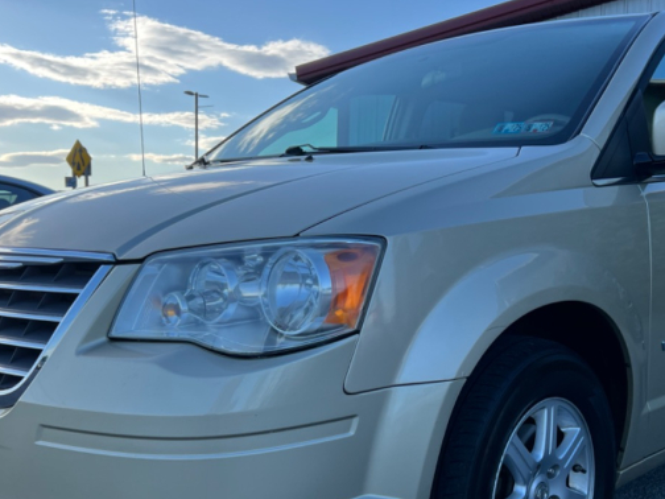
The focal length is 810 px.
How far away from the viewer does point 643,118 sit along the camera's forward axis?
237 cm

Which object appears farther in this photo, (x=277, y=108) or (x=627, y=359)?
(x=277, y=108)

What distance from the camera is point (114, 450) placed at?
1.52 meters

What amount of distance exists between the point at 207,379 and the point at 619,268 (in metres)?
1.19

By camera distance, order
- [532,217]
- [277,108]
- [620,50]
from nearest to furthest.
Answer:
[532,217] → [620,50] → [277,108]

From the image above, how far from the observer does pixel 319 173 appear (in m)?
2.06

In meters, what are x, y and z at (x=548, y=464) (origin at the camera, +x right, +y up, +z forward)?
(0.54, -0.53, 1.96)

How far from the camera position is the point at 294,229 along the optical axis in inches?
65.4

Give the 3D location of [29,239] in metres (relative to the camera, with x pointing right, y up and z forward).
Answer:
(-0.69, 0.02, 1.91)

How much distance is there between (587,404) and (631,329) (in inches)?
10.7

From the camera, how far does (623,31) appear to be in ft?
8.66

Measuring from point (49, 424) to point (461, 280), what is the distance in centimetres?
87

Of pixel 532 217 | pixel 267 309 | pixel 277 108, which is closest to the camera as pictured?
pixel 267 309

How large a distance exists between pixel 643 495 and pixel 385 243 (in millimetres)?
1886

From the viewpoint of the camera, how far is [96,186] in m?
2.32

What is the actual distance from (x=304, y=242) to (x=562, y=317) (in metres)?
0.85

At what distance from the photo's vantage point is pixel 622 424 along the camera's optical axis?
2.25 m

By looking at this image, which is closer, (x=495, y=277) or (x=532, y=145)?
(x=495, y=277)

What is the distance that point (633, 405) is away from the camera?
7.25 feet

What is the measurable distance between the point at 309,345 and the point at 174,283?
1.04 feet

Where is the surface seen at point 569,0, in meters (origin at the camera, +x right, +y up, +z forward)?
(3.00, 3.14, 10.26)

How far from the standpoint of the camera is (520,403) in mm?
1794
